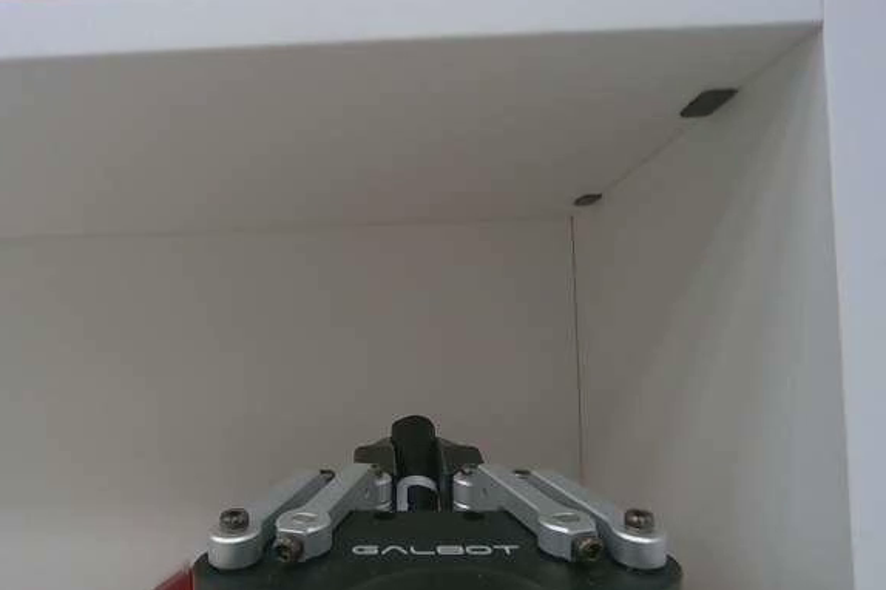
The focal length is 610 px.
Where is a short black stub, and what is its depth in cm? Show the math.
Position in the image: (709, 99)
Opposite edges: (685, 117), (729, 88)
Apparent span = sqrt((729 - 685)^2 + (117 - 88)^2) = 53 px
Actual span ≈ 1.9 cm
Distance from the camera = focal length * actual span / apparent span = 610 * 1.9 / 53 = 21.9 cm
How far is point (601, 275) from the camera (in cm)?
33.9
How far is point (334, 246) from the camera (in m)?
0.395
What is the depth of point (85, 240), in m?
0.400
